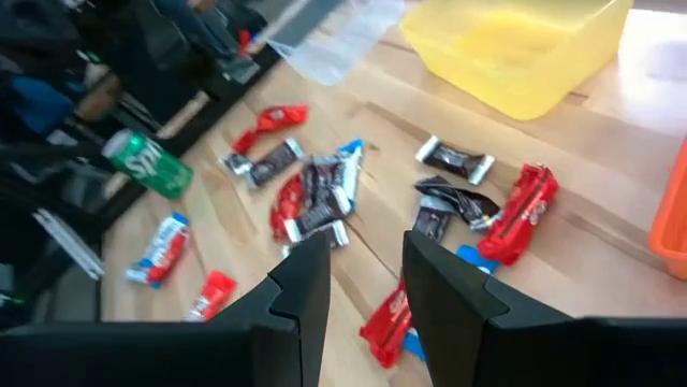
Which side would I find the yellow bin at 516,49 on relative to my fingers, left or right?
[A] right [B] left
A
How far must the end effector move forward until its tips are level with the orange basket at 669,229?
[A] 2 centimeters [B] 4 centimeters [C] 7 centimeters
C
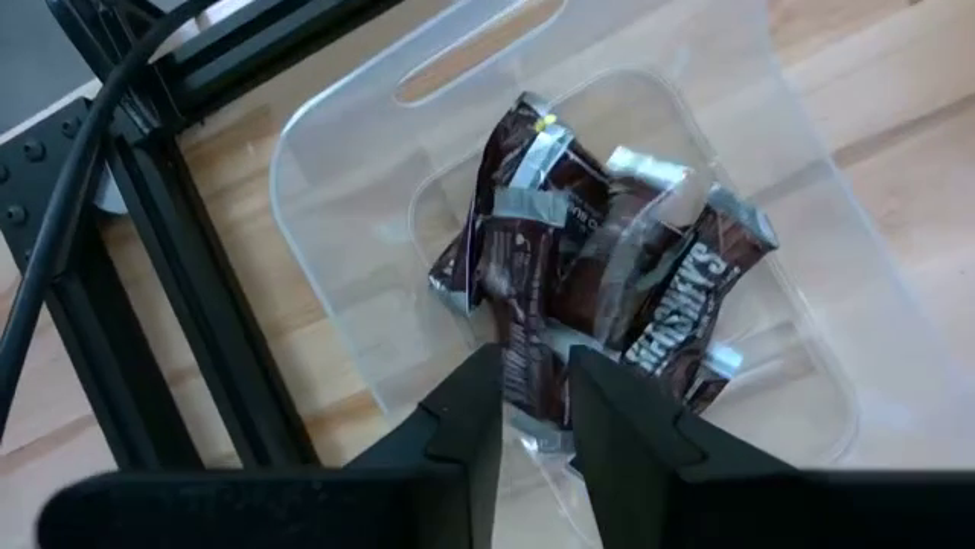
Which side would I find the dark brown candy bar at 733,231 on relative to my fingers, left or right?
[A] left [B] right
B
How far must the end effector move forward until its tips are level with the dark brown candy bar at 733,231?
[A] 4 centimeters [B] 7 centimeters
B
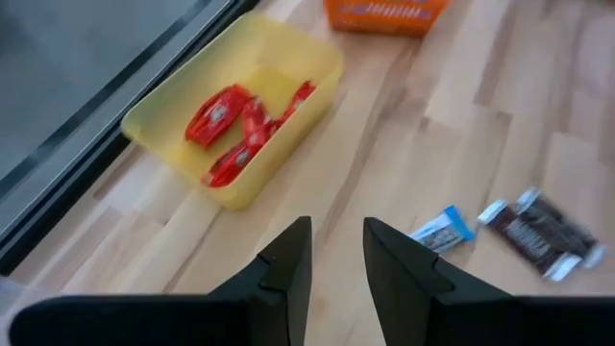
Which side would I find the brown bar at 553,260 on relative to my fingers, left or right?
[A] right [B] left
A
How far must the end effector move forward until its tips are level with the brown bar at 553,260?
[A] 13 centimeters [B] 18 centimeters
A
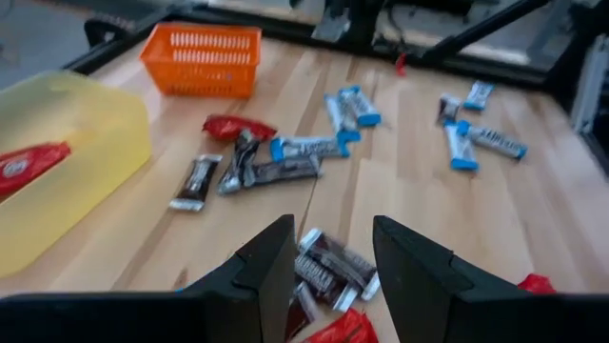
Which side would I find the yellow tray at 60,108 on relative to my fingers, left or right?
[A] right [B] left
B
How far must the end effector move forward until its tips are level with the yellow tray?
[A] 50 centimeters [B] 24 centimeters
B
